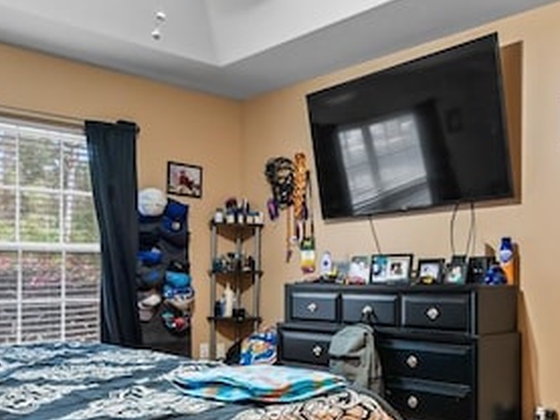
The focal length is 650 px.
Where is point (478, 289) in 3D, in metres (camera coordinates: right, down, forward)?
(0.95, 0.38, 2.95)

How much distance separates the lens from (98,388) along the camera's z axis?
6.27 feet

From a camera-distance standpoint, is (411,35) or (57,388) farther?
(411,35)

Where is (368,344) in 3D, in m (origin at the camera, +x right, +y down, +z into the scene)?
(0.46, 0.69, 3.24)

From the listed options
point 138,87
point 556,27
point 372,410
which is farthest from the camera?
point 138,87

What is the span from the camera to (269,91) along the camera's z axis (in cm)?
497

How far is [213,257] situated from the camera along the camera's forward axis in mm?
4940

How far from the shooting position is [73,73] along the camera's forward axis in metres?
4.47

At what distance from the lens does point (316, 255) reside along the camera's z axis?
4427 mm

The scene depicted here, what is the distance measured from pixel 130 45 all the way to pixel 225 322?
2.01 metres

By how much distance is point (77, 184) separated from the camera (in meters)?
4.49

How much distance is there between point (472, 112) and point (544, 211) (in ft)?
2.14

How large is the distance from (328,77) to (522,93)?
1.55 metres

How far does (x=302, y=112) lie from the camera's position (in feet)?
15.3

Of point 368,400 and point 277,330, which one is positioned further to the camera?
point 277,330

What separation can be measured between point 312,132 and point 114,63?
4.31 feet

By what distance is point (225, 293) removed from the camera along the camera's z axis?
4.93 meters

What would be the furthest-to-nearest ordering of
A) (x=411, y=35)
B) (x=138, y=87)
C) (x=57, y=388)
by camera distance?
1. (x=138, y=87)
2. (x=411, y=35)
3. (x=57, y=388)

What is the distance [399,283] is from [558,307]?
89cm

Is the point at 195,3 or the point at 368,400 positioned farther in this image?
the point at 195,3

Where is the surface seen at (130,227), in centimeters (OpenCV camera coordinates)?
(-92, 13, 442)

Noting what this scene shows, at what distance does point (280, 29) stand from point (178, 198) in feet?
4.91

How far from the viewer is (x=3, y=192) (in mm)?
4220
